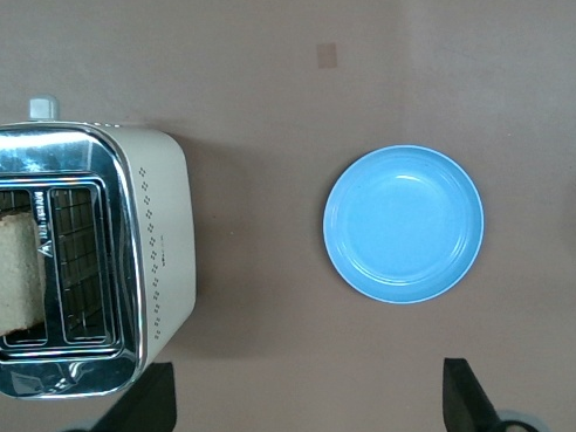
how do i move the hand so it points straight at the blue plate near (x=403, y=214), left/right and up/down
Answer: 8.8 cm to the right, then 0.7 cm up.
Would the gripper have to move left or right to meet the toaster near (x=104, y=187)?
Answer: Left.
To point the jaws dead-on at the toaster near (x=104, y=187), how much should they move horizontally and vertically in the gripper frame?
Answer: 19.2 cm to the left, then 5.2 cm up.
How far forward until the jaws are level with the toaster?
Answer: 22.7 cm.
